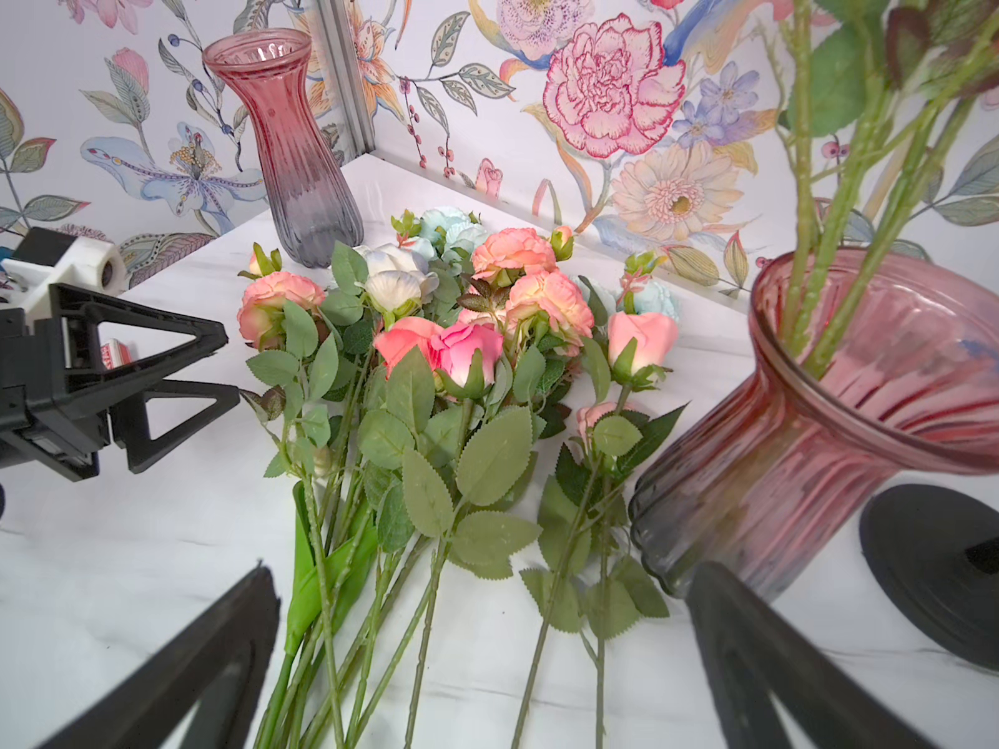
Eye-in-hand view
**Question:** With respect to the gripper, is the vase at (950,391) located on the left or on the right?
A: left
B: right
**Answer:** B

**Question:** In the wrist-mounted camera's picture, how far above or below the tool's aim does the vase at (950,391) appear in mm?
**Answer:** Up by 4 mm.

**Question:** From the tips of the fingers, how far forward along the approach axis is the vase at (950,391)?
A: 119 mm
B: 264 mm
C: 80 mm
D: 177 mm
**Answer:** C

